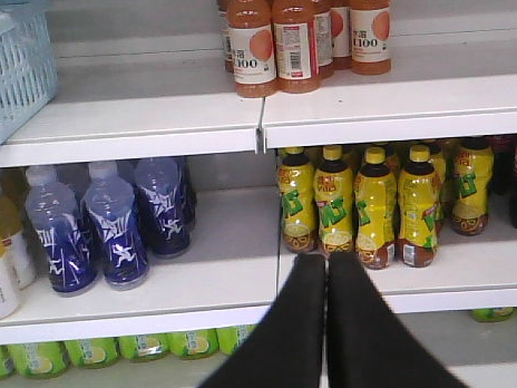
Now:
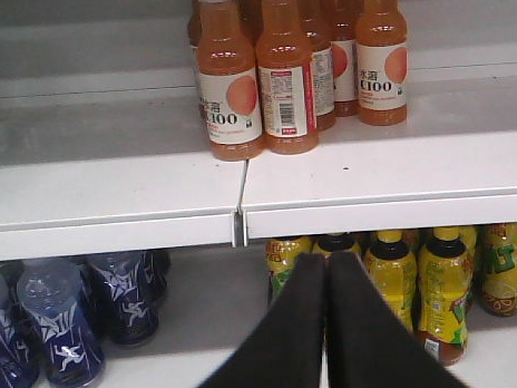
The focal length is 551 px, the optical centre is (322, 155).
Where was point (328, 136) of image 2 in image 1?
[327, 82]
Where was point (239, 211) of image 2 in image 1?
[259, 128]
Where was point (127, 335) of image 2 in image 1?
[166, 246]
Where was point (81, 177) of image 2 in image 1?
[138, 108]
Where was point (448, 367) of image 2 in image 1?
[422, 268]
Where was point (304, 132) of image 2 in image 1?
[309, 75]
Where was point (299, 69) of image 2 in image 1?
[305, 25]
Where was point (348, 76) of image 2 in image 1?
[343, 36]
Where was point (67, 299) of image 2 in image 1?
[123, 207]
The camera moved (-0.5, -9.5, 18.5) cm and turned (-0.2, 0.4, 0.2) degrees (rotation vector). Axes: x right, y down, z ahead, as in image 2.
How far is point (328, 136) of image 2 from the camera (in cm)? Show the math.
Same point in image 1: (327, 82)
Lens distortion: small
Without the rotation = (327, 82) rotated by (0.2, -0.4, -0.2) degrees = (323, 80)
Shift in y = 80 - 136 = -56 px
Pixels from centre = 80 - 155 = -75 px
Depth = (focal length × move down - pixels from centre × move ahead) / shift = (551 × (-9.5) - (-75) × 18.5) / (-56) = (-5234.5 - (-1387.5)) / (-56) = -3847 / (-56) = 68.7 cm
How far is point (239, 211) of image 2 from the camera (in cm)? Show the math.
Same point in image 1: (259, 128)
Lens distortion: small
Without the rotation = (259, 128) rotated by (0.2, -0.4, -0.2) degrees = (255, 126)
Shift in y = 126 - 211 = -85 px
Pixels from centre = 126 - 155 = -29 px
Depth = (focal length × move down - pixels from centre × move ahead) / shift = (551 × (-9.5) - (-29) × 18.5) / (-85) = (-5234.5 - (-536.5)) / (-85) = -4698 / (-85) = 55.3 cm
